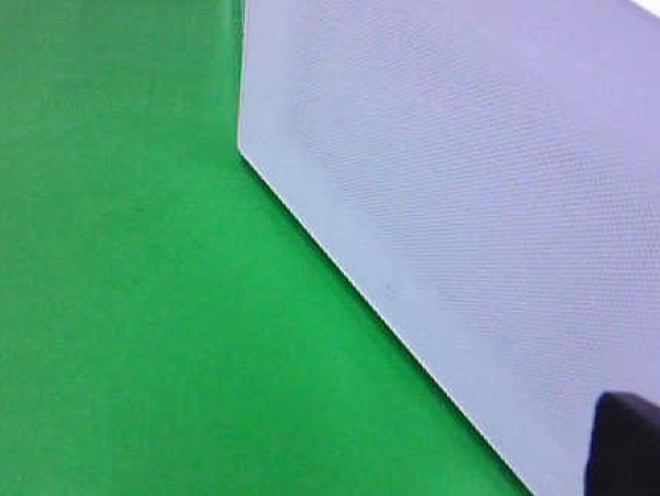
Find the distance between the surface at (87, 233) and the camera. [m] 0.472 m
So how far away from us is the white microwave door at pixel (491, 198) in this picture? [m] 0.334 m
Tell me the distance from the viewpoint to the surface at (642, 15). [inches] 9.9 in
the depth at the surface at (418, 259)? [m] 0.393 m
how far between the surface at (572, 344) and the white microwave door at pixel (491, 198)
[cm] 7.1 cm
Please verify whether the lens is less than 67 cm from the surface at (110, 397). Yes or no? yes
